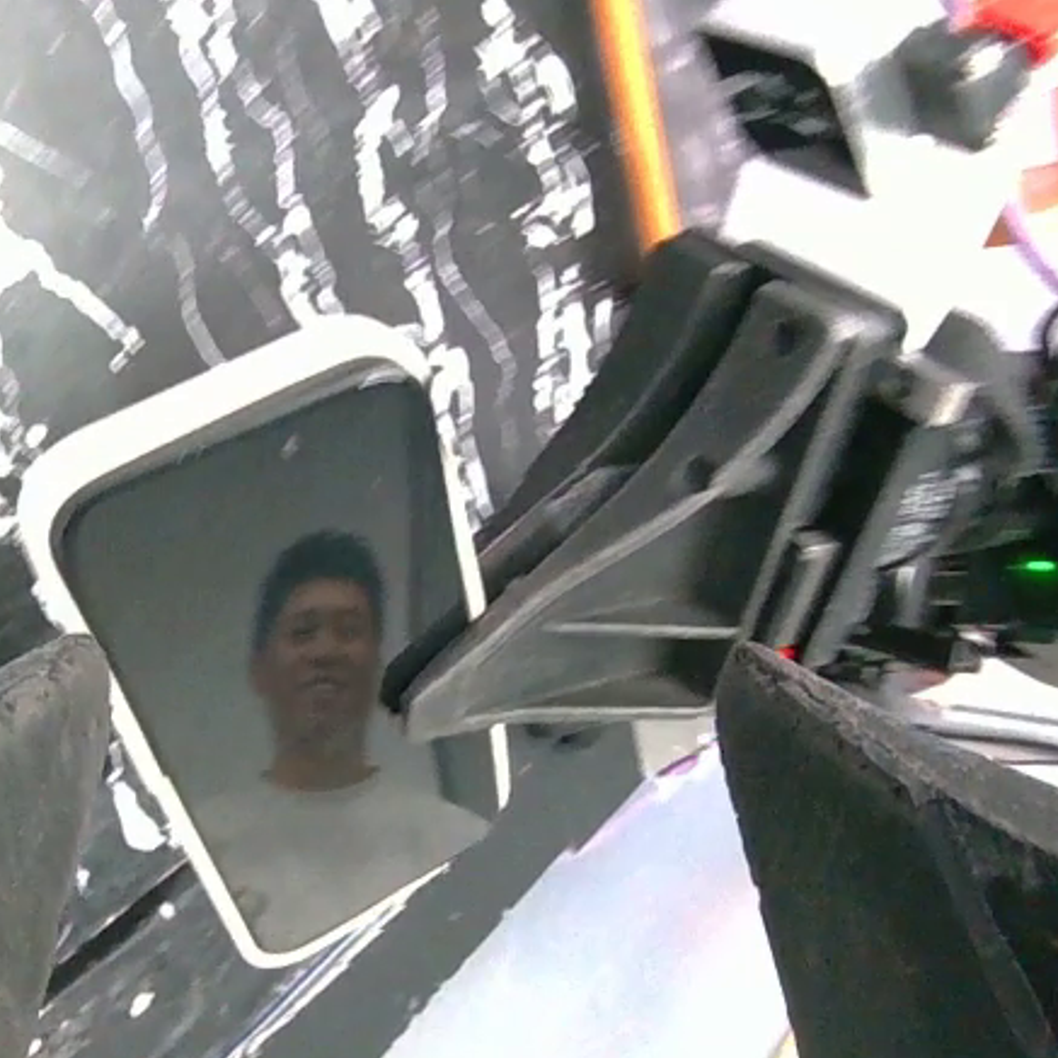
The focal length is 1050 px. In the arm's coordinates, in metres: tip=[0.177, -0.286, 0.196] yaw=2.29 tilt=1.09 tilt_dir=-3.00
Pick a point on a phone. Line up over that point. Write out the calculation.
Phone: pixel (243, 516)
Where the gripper would land: (198, 624)
Error right in the picture: about 0.002 m
Error up in the picture: about 0.019 m
Picture right, in the arm's axes = (cos(yaw), sin(yaw)) = (cos(2.29), sin(2.29)) = (-0.659, 0.752)
Picture up, in the arm's axes = (-sin(yaw), cos(yaw)) = (-0.752, -0.659)
Move = error right * picture right + error up * picture up = 0.002 * (-0.659, 0.752) + 0.019 * (-0.752, -0.659) = (-0.016, -0.011) m
Target = tip + move = (0.177, -0.286) + (-0.016, -0.011) = (0.161, -0.297) m
Length of the move = sqrt((-0.016)^2 + (-0.011)^2) = 0.019 m
Lined up to begin with (within 0.02 m)? 0.019 < 0.02, so yes
